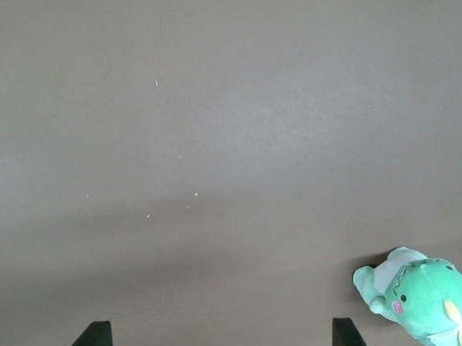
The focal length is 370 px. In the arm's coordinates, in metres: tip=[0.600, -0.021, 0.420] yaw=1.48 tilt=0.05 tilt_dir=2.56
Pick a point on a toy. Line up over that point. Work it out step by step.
Toy: at (417, 290)
Where the gripper would land: (231, 210)
Offset right in the picture ~ 0.219 m
Offset up in the picture ~ -0.080 m
Picture right, in the arm's axes = (cos(yaw), sin(yaw)) = (cos(1.48), sin(1.48)) = (0.091, 0.996)
Picture up, in the arm's axes = (-sin(yaw), cos(yaw)) = (-0.996, 0.091)
Move = offset right * picture right + offset up * picture up = 0.219 * (0.091, 0.996) + (-0.080) * (-0.996, 0.091) = (0.100, 0.211) m
Target = tip + move = (0.600, -0.021) + (0.100, 0.211) = (0.700, 0.190) m
Length of the move = sqrt(0.100**2 + 0.211**2) = 0.233 m
Already lined up (within 0.02 m)? 0.233 >= 0.02, so no
